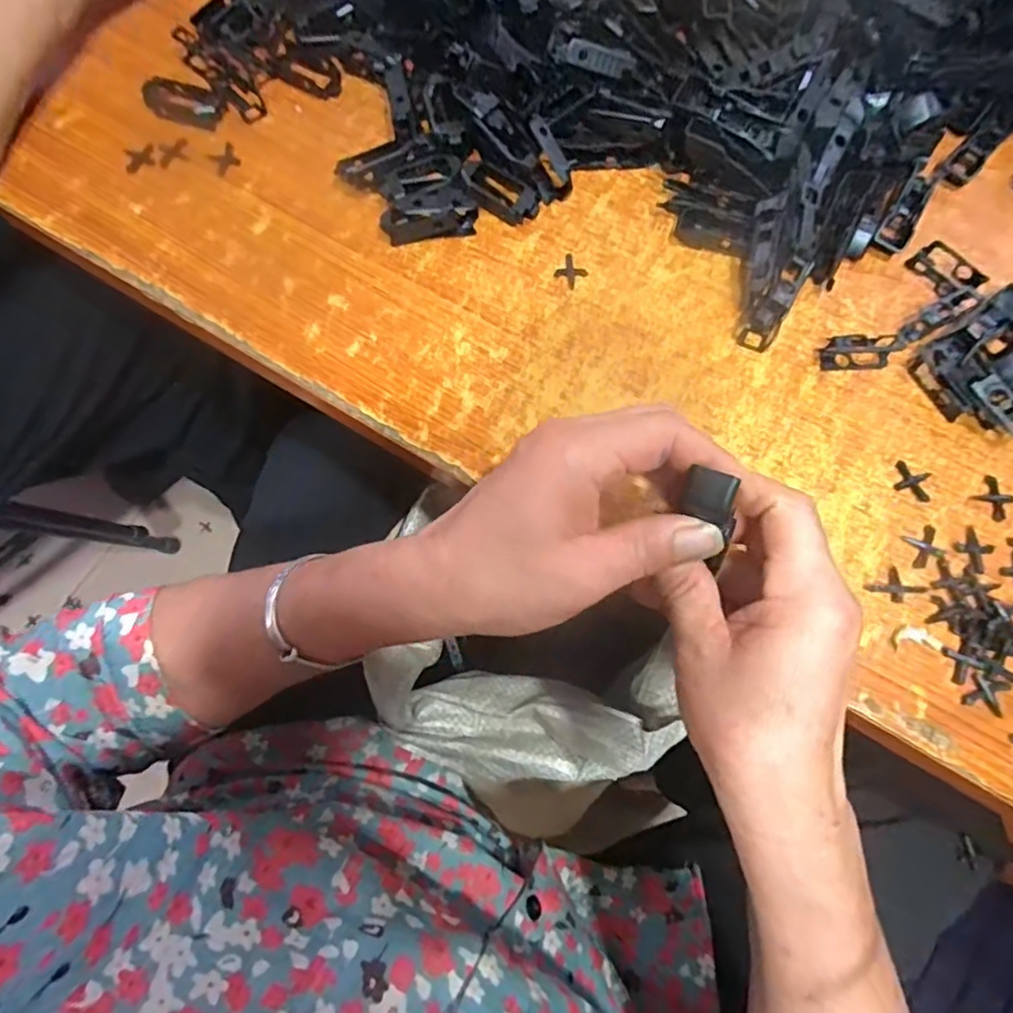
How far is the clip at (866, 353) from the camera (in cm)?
33.4
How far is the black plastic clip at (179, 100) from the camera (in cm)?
38.9
